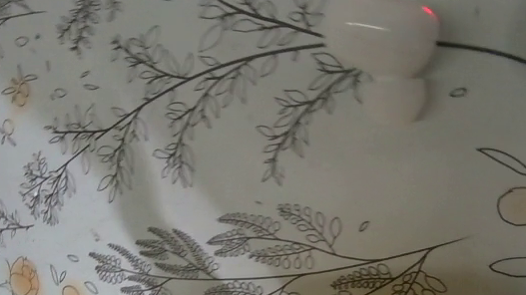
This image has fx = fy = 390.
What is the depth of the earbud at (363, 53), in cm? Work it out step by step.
Real span ≈ 2.0 cm
Endpoints: (329, 47), (425, 66)
Span in pixels = √((425 − 329)² + (66 − 47)²) = 98 px
Distance = focal length × real span / span in pixels = 390 × 2.0 / 98 = 8.0 cm
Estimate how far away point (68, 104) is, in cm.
12.3
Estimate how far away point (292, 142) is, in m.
0.094
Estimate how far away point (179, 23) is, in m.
0.102
